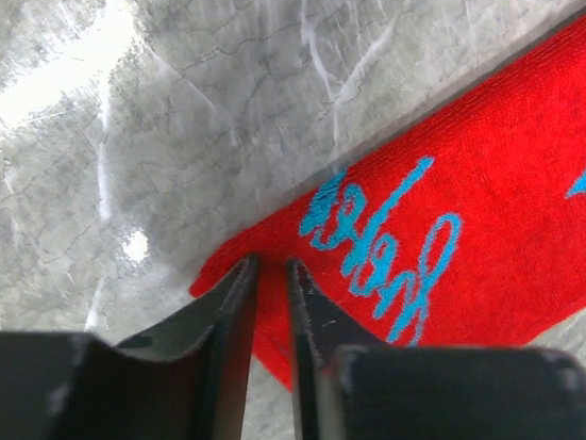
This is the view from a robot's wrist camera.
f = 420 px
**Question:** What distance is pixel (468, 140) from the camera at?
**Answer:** Around 14.6 centimeters.

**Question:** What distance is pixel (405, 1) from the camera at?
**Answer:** Around 12.7 centimeters.

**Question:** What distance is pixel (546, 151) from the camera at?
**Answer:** Around 15.3 centimeters.

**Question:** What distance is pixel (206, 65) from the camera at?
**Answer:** Around 12.2 centimeters.

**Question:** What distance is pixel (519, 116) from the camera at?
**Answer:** Around 14.6 centimeters.

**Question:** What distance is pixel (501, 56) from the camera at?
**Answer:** Around 14.1 centimeters.

